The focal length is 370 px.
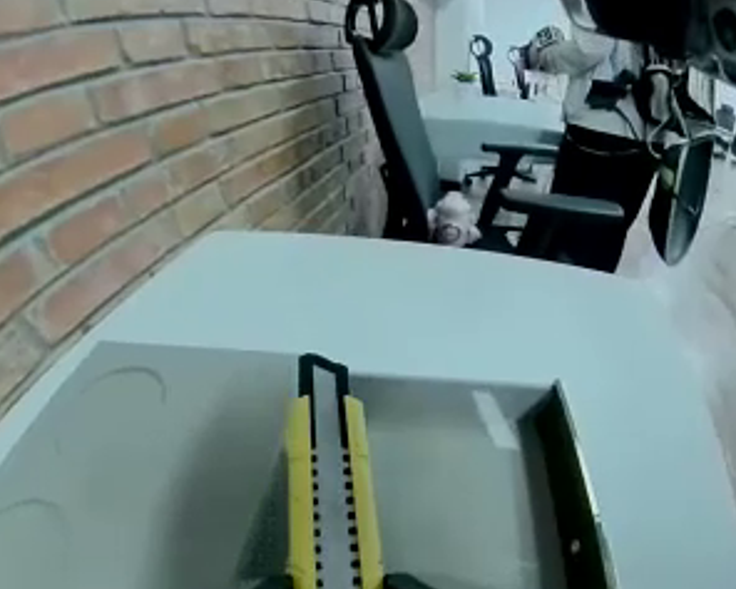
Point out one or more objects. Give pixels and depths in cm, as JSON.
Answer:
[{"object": "box", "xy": [515, 505], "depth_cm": 18.5}, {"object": "lid", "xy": [70, 523], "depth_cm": 13.0}, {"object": "utility knife", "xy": [331, 485], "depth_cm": 10.0}]

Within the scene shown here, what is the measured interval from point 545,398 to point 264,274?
31.0 centimetres

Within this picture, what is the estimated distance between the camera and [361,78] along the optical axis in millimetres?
681

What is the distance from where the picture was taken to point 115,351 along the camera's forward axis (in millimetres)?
239

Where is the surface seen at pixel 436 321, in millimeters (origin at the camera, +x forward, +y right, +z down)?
(333, 60, 23)

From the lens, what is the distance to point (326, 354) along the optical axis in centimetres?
29.9

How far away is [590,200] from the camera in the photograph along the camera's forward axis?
27.41 inches

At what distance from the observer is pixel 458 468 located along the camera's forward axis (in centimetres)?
20.6

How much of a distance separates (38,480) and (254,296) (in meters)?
0.260

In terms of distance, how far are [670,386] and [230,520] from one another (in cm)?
33.6

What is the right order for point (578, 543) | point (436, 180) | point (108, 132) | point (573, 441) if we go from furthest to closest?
point (436, 180) > point (108, 132) > point (573, 441) > point (578, 543)

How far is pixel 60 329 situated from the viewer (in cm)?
31.4

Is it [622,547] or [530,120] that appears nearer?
[622,547]

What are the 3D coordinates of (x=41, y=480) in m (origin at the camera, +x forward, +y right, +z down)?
(0.148, -0.185, 0.094)

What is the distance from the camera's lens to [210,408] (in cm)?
19.5

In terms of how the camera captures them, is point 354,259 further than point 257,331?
Yes

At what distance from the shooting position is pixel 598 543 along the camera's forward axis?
0.138m

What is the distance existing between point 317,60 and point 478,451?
34.68 inches
